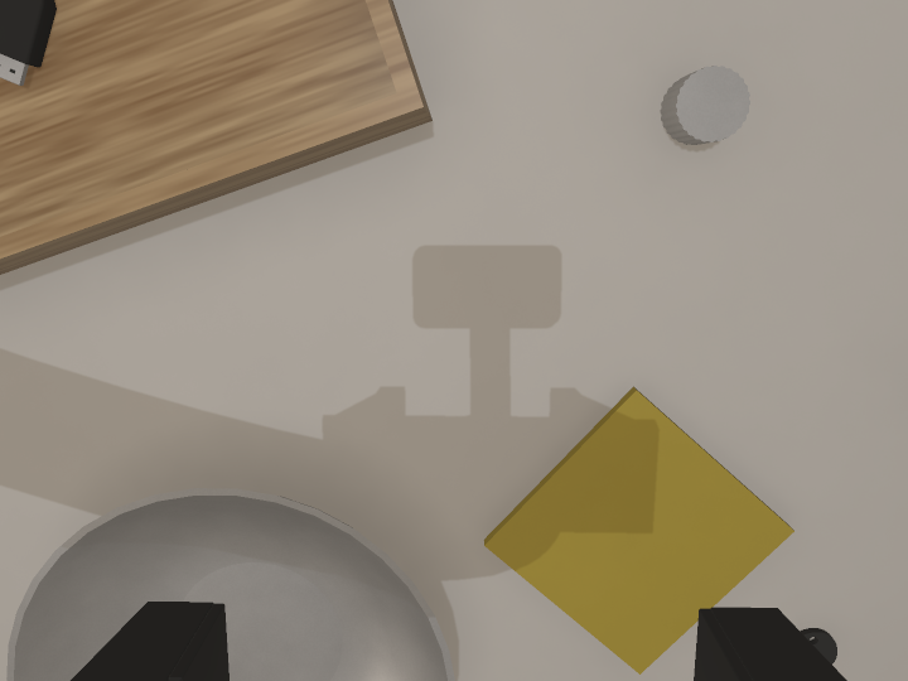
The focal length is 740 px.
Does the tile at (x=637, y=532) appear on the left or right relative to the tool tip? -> right
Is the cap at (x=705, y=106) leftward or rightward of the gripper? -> right
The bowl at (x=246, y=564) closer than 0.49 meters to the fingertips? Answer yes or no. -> Yes.
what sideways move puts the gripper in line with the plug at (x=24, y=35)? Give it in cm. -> left 17.1
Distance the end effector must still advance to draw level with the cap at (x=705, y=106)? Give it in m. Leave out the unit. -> 0.213
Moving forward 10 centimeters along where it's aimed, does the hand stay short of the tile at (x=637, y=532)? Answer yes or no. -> Yes.
